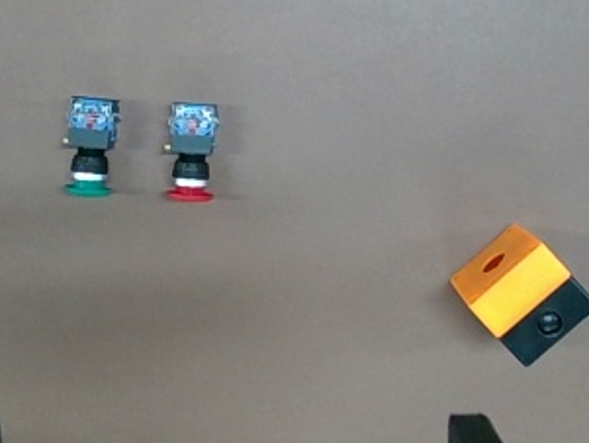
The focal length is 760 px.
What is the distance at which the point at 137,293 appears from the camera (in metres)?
0.642

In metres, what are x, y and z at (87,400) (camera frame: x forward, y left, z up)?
(0.662, 0.179, -0.153)

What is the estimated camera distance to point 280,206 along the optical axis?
627mm

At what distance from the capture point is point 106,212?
2.060 feet

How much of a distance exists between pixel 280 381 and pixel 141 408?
0.122 metres

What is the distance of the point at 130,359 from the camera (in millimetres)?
654

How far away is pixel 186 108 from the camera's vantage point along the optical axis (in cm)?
58.4

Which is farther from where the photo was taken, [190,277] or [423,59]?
[190,277]

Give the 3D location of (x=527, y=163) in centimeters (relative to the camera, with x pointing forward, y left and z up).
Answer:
(61.7, -18.9, 4.7)

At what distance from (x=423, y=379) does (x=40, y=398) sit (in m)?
0.329

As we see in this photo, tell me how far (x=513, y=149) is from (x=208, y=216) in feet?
0.836

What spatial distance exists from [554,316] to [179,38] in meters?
0.358

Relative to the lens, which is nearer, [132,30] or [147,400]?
[132,30]

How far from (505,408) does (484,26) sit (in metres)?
0.321

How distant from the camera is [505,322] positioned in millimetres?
565

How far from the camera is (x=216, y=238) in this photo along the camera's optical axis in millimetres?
632

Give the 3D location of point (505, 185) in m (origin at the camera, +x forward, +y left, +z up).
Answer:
(0.621, -0.172, 0.030)

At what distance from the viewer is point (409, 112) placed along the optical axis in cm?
60.9

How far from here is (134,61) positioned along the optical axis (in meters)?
0.603

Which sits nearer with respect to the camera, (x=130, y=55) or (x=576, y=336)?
(x=130, y=55)

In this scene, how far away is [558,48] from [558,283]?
0.614 feet
